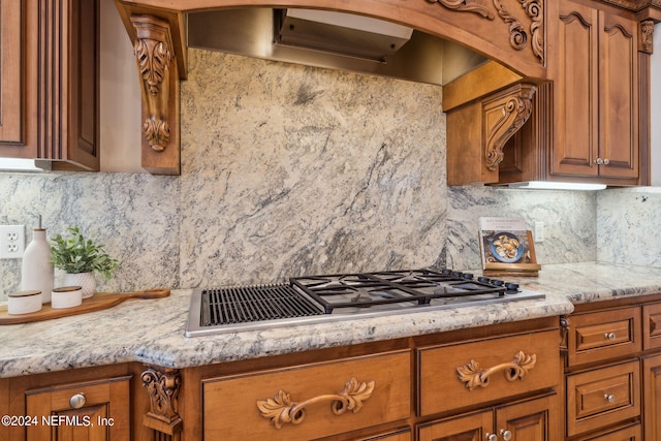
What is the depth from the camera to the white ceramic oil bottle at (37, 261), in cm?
109.3
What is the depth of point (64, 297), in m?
1.029
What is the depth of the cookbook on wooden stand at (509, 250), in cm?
172.1
